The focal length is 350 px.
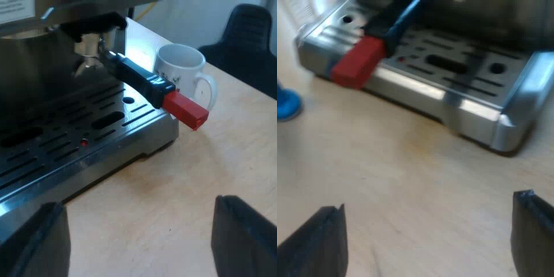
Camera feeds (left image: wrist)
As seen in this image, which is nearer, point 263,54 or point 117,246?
point 117,246

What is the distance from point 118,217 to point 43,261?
34.6cm

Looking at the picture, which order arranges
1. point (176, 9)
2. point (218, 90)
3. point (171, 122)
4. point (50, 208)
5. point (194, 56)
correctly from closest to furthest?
point (50, 208), point (171, 122), point (194, 56), point (218, 90), point (176, 9)

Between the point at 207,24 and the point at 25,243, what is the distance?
1521 mm

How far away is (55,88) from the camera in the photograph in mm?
484

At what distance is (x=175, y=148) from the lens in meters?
0.543

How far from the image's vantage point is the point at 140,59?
2.409ft

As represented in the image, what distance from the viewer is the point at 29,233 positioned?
92 mm

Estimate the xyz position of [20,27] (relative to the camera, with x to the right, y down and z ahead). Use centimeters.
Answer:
(-9.1, -8.6, 27.3)

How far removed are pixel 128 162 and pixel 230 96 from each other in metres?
0.288

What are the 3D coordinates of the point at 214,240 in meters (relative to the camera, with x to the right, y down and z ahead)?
(0.026, 0.035, 0.119)

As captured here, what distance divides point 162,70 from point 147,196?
0.693 feet

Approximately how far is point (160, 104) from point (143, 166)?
6.19 inches

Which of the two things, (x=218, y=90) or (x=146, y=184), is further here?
(x=218, y=90)

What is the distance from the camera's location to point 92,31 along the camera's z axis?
38.3 centimetres

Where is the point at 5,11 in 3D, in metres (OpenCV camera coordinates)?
(-0.097, -0.092, 0.257)

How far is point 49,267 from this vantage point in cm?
9.4

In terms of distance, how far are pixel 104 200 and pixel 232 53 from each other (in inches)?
33.64

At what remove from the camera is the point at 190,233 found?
427 mm

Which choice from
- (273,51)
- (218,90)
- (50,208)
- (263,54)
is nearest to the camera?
(50,208)

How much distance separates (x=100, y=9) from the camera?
0.326 meters

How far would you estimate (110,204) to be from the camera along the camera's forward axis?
44.3 cm

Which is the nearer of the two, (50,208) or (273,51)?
(50,208)
